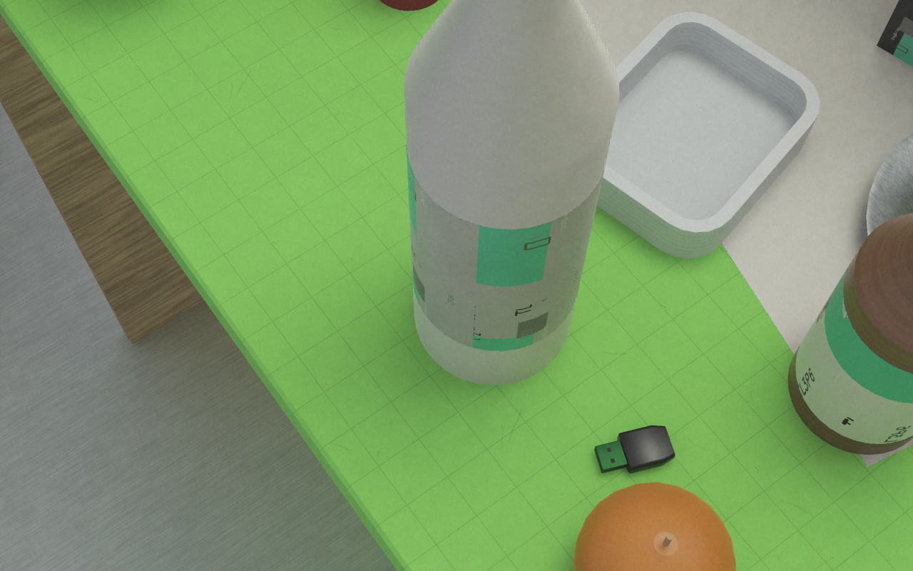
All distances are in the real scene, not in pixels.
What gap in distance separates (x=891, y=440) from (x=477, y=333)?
0.629 ft

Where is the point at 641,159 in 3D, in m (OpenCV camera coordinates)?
(0.095, -0.064, 0.650)

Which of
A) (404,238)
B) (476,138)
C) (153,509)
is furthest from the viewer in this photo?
(153,509)

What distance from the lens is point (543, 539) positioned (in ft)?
1.851

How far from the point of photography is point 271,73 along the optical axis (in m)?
0.675

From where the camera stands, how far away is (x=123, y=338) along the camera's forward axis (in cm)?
138.8

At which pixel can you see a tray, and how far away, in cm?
[700, 133], 65.7 cm

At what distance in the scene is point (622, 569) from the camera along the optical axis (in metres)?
0.501

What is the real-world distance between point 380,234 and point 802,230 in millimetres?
211

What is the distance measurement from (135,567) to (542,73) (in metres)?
1.001

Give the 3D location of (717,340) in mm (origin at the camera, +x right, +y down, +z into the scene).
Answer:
(125, 26, 608)

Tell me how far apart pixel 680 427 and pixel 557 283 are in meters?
0.115

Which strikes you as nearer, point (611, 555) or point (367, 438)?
point (611, 555)

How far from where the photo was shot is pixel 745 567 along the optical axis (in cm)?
56.0

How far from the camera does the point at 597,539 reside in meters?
0.512

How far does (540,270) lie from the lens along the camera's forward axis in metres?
0.498

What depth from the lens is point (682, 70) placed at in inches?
26.58

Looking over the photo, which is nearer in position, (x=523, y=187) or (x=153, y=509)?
(x=523, y=187)
